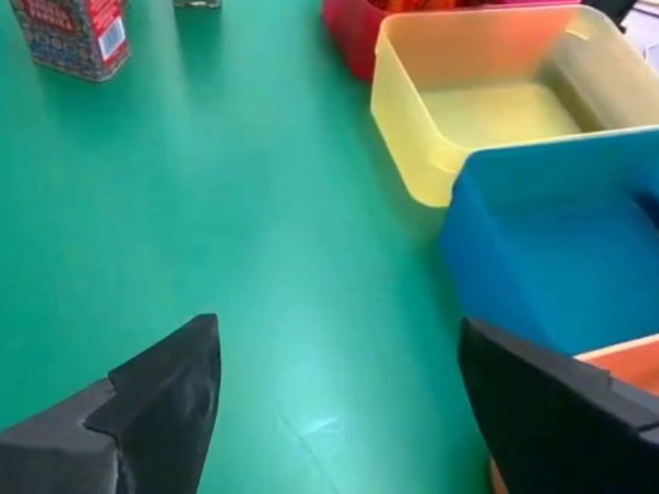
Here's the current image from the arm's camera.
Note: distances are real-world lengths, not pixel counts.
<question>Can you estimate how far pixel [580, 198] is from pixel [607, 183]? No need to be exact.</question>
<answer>Somewhere around 2cm.</answer>
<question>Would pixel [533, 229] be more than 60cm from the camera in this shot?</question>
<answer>no</answer>
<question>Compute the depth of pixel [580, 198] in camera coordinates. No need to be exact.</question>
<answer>36cm or so.</answer>
